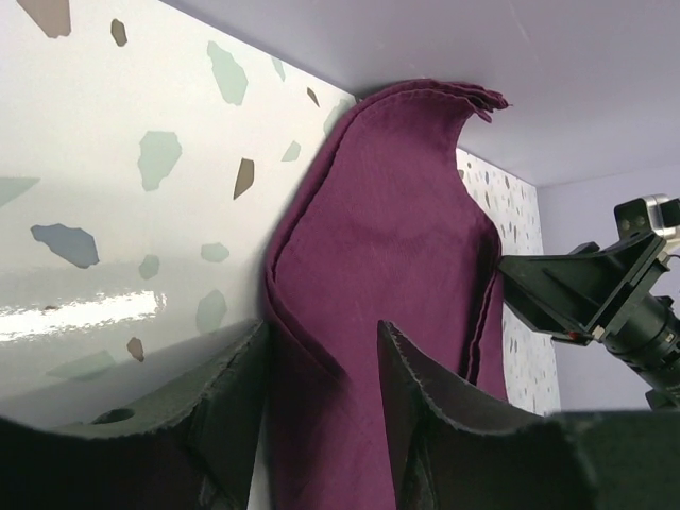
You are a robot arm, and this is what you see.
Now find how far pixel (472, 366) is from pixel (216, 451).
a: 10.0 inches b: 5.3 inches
a: 10.0 inches
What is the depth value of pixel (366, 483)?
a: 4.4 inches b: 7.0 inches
b: 7.0 inches
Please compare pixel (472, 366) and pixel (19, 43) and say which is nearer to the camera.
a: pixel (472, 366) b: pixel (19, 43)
b: pixel (19, 43)
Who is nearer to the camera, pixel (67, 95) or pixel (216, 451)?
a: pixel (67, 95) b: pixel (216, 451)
b: pixel (216, 451)
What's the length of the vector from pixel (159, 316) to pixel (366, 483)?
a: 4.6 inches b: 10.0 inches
a: 4.6 inches
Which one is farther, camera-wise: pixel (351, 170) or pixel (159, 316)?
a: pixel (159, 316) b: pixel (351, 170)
b: pixel (351, 170)
